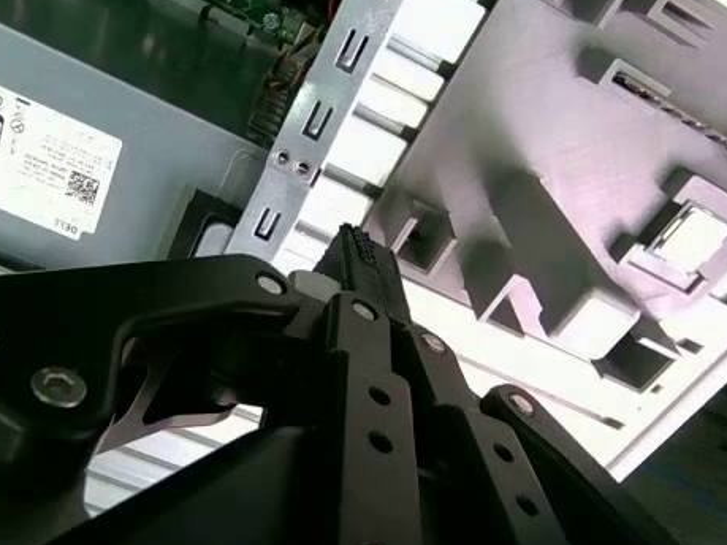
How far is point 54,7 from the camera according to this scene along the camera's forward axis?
0.722 ft

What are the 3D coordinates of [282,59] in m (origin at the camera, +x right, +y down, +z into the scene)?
(-0.036, -0.094, 0.279)

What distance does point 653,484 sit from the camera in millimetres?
1718

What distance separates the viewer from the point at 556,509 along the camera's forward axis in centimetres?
10.8

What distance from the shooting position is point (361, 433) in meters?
0.09

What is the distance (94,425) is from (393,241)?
28.8 cm

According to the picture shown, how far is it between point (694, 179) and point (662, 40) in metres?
0.08

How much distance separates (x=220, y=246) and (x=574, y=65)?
23.4 centimetres

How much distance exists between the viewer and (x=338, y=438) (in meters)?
0.08

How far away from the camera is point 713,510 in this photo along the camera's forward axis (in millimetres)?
1790

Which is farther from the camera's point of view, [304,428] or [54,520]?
[304,428]

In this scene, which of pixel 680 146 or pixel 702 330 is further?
pixel 702 330

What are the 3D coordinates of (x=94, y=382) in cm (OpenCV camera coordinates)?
(-3.4, 1.4, 7.6)

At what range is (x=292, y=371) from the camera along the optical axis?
0.11m

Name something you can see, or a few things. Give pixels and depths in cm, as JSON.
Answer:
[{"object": "cpu", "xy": [700, 235], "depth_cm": 38.6}]

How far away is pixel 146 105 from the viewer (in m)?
0.20

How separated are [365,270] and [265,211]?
0.06 metres

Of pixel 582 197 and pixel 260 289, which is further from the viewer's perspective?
pixel 582 197
